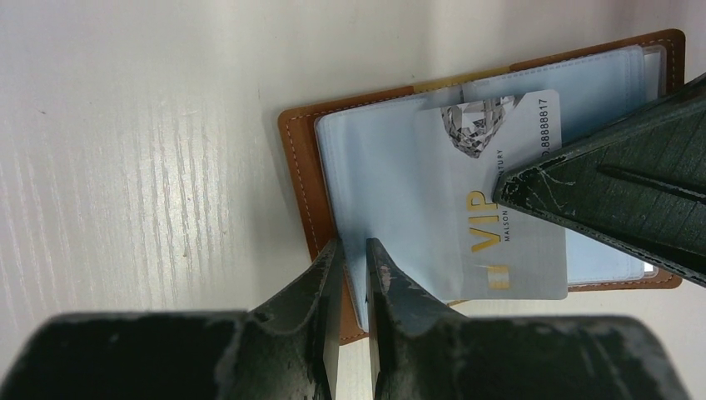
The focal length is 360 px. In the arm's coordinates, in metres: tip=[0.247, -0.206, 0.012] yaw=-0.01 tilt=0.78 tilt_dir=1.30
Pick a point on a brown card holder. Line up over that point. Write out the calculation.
Brown card holder: pixel (297, 118)
Going straight down, the gripper lands at: (350, 242)
Offset right in the image ≈ -0.022 m
Offset up in the image ≈ 0.052 m
Image right, in the arm's axes = (cos(yaw), sin(yaw)) = (cos(-0.01), sin(-0.01)) = (1.000, -0.010)
Image up, in the arm's axes = (-sin(yaw), cos(yaw)) = (0.010, 1.000)
Move = offset right × image right + offset up × image up = -0.022 × (1.000, -0.010) + 0.052 × (0.010, 1.000) = (-0.021, 0.052) m
New position = tip + move = (0.247, -0.206) + (-0.021, 0.052) = (0.226, -0.154) m
Length of the move = √((-0.021)² + 0.052²) = 0.056 m
Already lined up (within 0.02 m)? 0.056 ≥ 0.02, so no
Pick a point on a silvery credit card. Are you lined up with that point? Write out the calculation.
Silvery credit card: pixel (494, 133)
Going straight down, the gripper lands at: (350, 242)
Offset right in the image ≈ 0.051 m
Offset up in the image ≈ 0.046 m
Image right, in the arm's axes = (cos(yaw), sin(yaw)) = (cos(-0.01), sin(-0.01)) = (1.000, -0.010)
Image up, in the arm's axes = (-sin(yaw), cos(yaw)) = (0.010, 1.000)
Move = offset right × image right + offset up × image up = 0.051 × (1.000, -0.010) + 0.046 × (0.010, 1.000) = (0.051, 0.045) m
New position = tip + move = (0.247, -0.206) + (0.051, 0.045) = (0.298, -0.161) m
Length of the move = √(0.051² + 0.045²) = 0.068 m
Lined up (within 0.02 m)? 0.068 ≥ 0.02, so no
